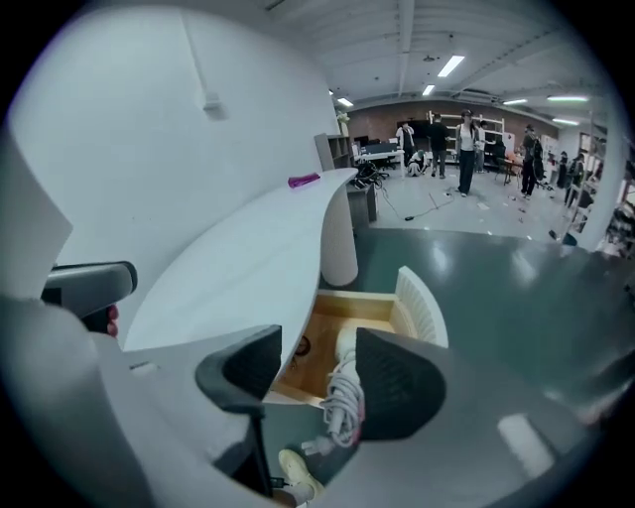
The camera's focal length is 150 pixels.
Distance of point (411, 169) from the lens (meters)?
Estimated at 3.685 meters.

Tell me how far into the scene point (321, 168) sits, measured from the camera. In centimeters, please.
Somewhere near 148.5 centimeters.

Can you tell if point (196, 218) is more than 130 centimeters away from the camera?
No.

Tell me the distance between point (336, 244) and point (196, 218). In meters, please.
Roughly 0.728 meters in a straight line.

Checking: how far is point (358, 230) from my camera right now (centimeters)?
167.7 centimeters from the camera.

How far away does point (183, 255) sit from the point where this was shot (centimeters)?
Its depth is about 44.0 centimeters.

